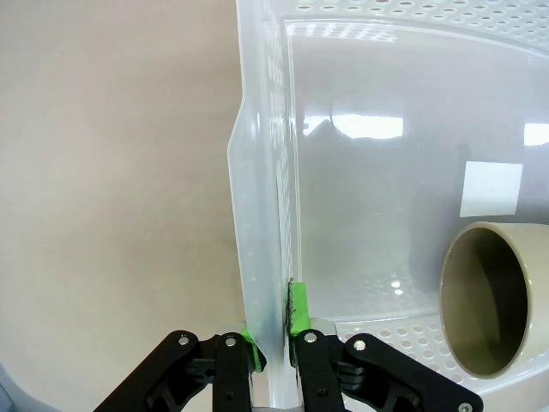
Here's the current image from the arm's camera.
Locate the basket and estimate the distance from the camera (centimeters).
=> [258, 215], 9.4 cm
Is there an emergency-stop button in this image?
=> No.
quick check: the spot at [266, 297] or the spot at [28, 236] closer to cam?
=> The spot at [266, 297].
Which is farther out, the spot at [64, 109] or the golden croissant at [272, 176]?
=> Can't see any golden croissant.
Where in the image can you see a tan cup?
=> [485, 300]
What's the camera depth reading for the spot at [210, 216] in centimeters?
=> Around 19.2 cm.
